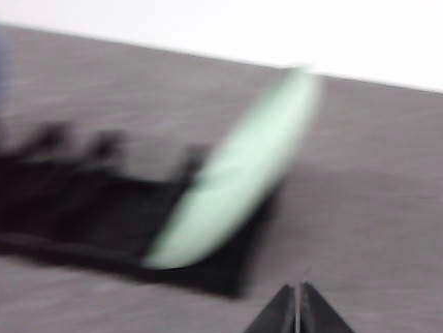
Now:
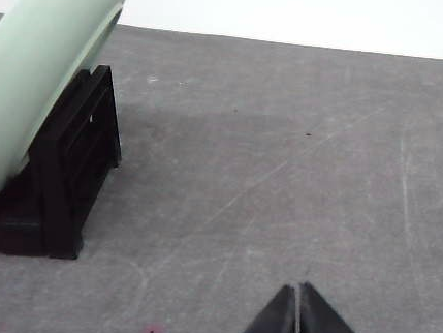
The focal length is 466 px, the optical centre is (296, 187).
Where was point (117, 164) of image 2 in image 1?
[276, 217]
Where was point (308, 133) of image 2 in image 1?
[430, 196]
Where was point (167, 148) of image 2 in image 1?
[314, 202]
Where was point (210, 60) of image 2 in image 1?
[351, 108]
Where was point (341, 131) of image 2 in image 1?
out of view
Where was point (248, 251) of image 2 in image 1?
[371, 308]
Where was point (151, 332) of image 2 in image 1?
out of view
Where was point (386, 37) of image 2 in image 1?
out of view
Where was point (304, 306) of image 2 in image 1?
on the gripper
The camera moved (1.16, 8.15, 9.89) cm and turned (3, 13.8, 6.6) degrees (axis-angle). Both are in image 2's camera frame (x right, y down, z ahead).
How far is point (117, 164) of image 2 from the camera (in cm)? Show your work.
Match in image 1: (276, 217)
Lens distortion: small
Without the rotation = (276, 217) rotated by (-3, -13.8, -6.6) degrees = (165, 252)
Shift in y = 252 - 164 = 88 px
Pixels from centre = 252 - 187 = 65 px
Depth = (focal length * move down - pixels from centre * move ahead) / shift = (466 * 8.15 - 65 * 9.89) / 88 = (3797.9 - 642.85) / 88 = 3155.05 / 88 = 35.9 cm
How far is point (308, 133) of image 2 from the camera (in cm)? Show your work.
Match in image 1: (430, 196)
Lens distortion: small
Without the rotation = (430, 196) rotated by (-3, -13.8, -6.6) degrees = (316, 211)
Shift in y = 211 - 133 = 78 px
Pixels from centre = 211 - 187 = 24 px
Depth = (focal length * move down - pixels from centre * move ahead) / shift = (466 * 8.15 - 24 * 9.89) / 78 = (3797.9 - 237.36) / 78 = 3560.54 / 78 = 45.6 cm
